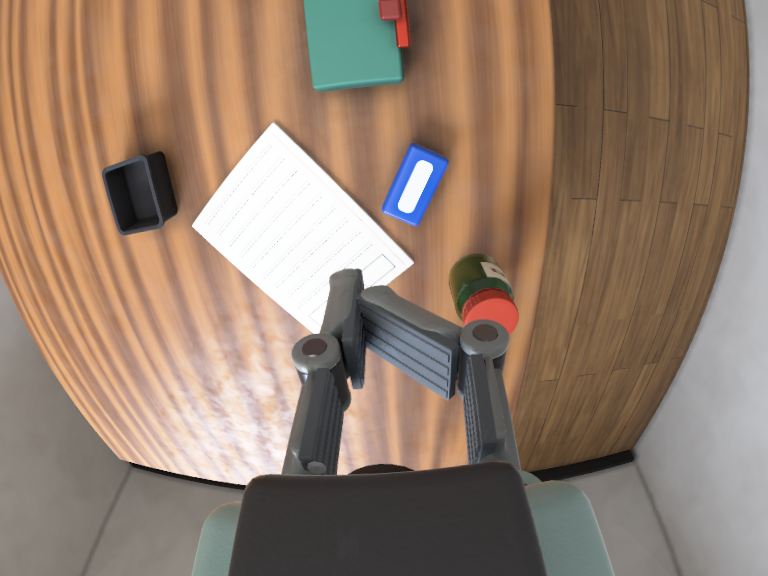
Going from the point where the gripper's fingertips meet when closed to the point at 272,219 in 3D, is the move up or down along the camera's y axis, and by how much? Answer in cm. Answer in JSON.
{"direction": "up", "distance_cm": 9.3}

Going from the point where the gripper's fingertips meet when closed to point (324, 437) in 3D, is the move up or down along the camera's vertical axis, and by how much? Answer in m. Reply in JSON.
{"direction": "down", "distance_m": 0.028}

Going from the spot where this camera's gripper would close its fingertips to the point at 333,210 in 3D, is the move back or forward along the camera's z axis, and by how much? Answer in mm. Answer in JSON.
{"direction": "forward", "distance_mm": 265}

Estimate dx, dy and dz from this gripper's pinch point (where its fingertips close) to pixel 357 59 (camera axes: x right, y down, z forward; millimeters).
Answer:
(-25, -220, 140)

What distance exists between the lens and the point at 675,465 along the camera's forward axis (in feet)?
4.695

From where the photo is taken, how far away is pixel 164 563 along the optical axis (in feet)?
4.888

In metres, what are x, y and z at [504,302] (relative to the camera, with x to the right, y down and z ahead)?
(0.123, 0.015, 0.344)

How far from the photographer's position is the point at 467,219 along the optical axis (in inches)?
15.99

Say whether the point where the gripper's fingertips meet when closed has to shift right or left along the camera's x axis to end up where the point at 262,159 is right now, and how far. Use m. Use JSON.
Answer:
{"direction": "left", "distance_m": 0.141}

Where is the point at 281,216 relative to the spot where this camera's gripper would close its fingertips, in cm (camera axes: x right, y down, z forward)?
(-12.5, -9.6, 27.0)

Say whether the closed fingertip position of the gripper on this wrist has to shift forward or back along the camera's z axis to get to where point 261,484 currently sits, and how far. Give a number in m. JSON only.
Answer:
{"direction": "back", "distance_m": 0.103}

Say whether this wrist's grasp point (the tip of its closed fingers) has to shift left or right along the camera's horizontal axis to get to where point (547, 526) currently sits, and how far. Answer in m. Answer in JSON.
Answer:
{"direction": "right", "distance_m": 0.024}

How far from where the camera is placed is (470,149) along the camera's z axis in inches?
14.32

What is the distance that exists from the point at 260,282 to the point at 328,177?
0.173 meters

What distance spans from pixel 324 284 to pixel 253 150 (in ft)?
0.630

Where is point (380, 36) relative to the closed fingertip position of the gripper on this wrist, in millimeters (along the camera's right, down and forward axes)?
(-4, -240, 128)

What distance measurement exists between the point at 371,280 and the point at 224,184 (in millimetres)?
222

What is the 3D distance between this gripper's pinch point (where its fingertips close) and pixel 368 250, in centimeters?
29.6

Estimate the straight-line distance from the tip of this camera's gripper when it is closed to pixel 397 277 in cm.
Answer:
31.3

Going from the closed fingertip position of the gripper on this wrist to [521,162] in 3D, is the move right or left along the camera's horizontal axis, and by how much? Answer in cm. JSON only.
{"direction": "right", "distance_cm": 15.9}
